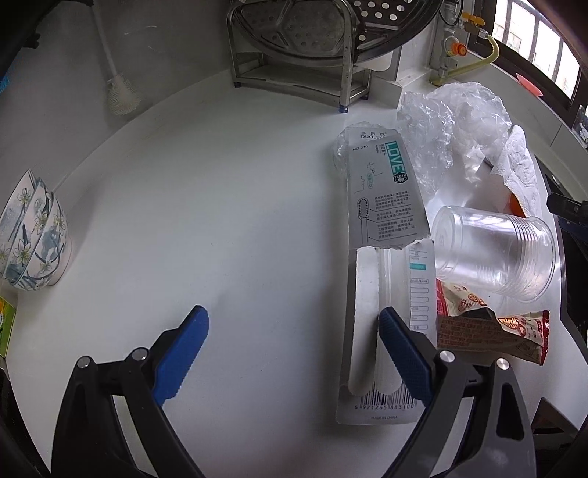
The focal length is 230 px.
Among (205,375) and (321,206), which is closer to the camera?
(205,375)

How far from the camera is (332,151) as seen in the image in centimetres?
20.7

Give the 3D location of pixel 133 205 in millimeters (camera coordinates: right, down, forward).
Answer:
(-163, -42, 185)

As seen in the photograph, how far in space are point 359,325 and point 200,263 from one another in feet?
0.370

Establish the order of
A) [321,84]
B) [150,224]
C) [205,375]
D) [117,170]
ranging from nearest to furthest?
[205,375] < [150,224] < [117,170] < [321,84]

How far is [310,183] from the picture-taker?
0.185 meters

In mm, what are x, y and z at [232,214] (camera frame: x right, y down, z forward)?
(-48, -25, 171)

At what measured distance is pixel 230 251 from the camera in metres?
0.155

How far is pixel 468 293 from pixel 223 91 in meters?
0.428

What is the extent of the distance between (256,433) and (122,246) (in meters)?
0.183

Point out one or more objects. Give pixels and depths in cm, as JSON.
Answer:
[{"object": "toothbrush package", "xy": [382, 228], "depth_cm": 13.1}]

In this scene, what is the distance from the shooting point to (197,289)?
0.141 m

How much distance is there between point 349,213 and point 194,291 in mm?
119

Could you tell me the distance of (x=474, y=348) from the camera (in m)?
0.101

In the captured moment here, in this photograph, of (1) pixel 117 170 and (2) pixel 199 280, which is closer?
(2) pixel 199 280

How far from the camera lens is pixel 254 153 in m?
0.210

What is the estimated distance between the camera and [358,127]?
19.4 cm

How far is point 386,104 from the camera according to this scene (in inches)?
10.67
